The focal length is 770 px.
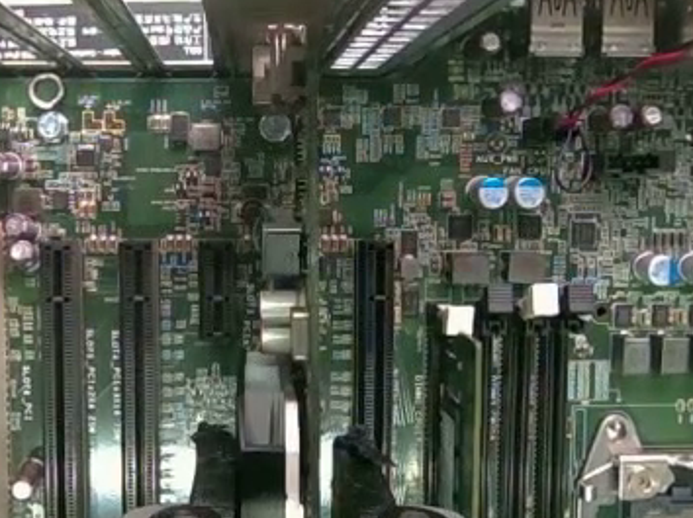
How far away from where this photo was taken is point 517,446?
8.55 inches

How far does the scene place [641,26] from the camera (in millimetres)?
195

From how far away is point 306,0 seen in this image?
0.118 m

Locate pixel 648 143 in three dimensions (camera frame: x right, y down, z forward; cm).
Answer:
(8.0, -3.1, 21.5)

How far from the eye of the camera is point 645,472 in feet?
0.717

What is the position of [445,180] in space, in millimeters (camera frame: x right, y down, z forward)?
(26, -21, 209)

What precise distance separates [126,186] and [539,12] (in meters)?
0.112

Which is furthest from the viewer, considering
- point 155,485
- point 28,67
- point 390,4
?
point 155,485

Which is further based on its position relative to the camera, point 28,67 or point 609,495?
point 609,495

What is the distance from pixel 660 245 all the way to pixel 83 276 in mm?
155

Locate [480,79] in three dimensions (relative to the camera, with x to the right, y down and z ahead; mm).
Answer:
(35, -48, 207)

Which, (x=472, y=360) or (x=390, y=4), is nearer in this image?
(x=390, y=4)

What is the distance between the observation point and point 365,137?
0.672ft

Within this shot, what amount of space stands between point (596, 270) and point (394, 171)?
6.1 centimetres

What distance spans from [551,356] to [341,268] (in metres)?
0.060

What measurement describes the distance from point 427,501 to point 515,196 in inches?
3.34

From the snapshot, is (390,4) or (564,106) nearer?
(390,4)

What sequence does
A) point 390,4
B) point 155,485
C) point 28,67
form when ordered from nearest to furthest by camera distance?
point 390,4, point 28,67, point 155,485

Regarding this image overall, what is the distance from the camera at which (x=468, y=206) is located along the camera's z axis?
8.28 inches

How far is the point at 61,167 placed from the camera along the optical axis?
19.4 centimetres

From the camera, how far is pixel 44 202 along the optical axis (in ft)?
0.637

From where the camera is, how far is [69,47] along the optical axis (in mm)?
167

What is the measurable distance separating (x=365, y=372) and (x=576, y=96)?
0.092 m
